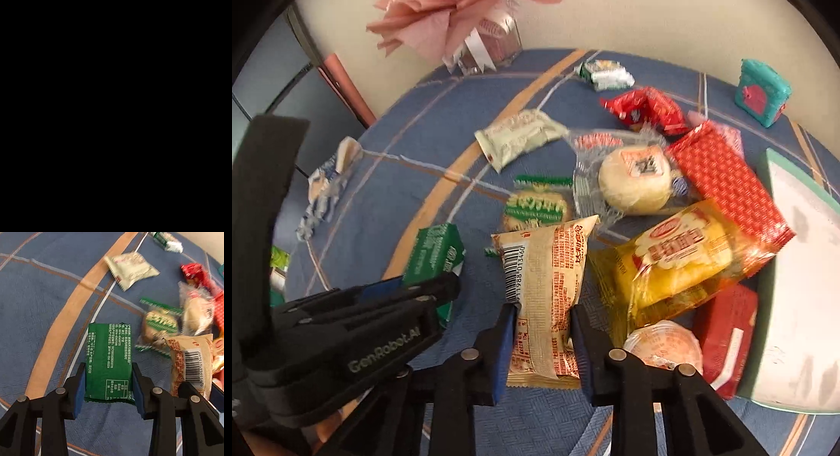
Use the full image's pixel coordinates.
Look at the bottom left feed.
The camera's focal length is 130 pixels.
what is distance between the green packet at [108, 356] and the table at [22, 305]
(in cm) 11.9 cm
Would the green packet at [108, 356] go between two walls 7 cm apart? Yes
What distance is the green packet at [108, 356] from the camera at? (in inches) 4.3 in
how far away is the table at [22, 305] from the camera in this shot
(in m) 0.132 m
